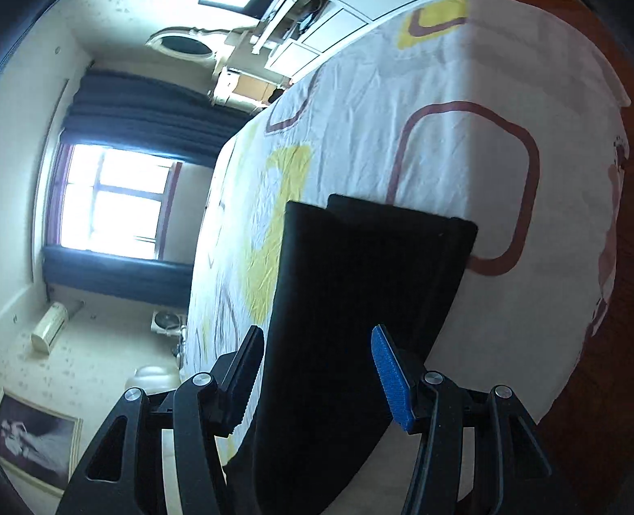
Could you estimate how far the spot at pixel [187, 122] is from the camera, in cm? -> 236.4 centimeters
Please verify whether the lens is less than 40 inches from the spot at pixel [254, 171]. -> yes
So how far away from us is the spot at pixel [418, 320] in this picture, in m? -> 0.123 meters
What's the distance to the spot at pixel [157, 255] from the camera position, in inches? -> 110.7 inches
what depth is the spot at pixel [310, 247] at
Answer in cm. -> 15.6 centimeters
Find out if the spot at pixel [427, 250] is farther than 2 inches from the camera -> yes
